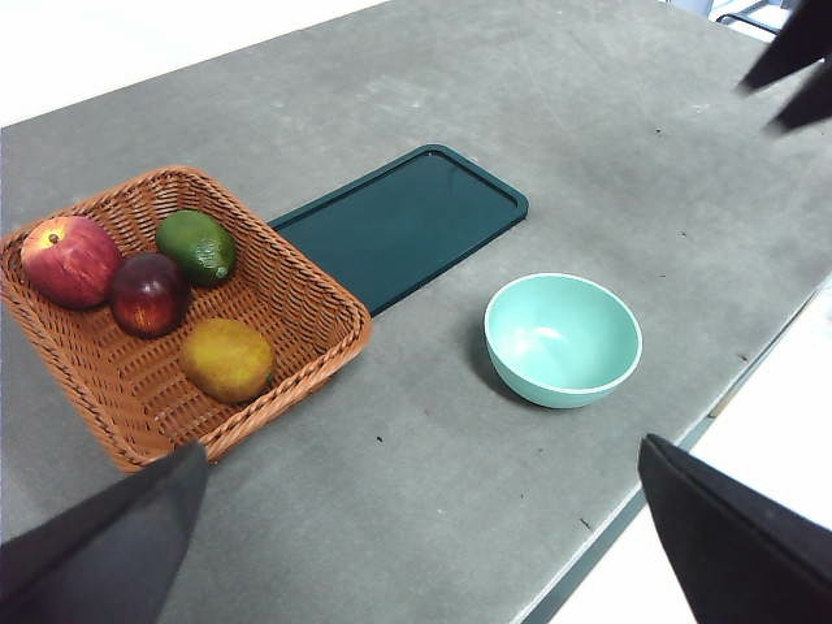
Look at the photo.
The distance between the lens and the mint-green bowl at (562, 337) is 50.9 cm.
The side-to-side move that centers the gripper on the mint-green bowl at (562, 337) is 11.6 cm right.
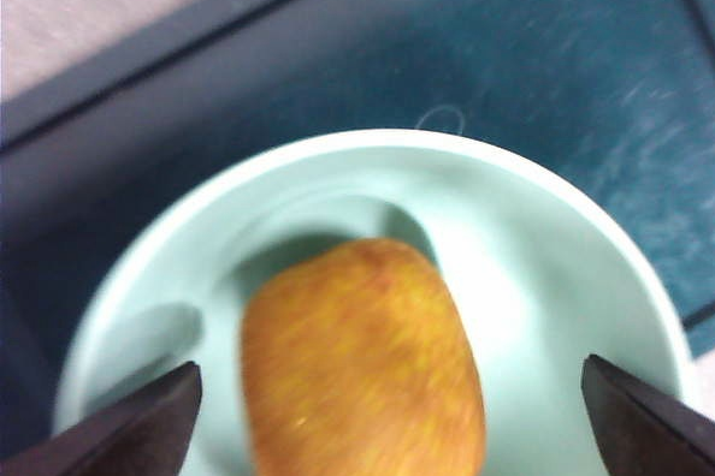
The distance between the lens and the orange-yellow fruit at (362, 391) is 11.5 cm.
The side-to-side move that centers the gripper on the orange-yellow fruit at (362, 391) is 0.8 cm left.
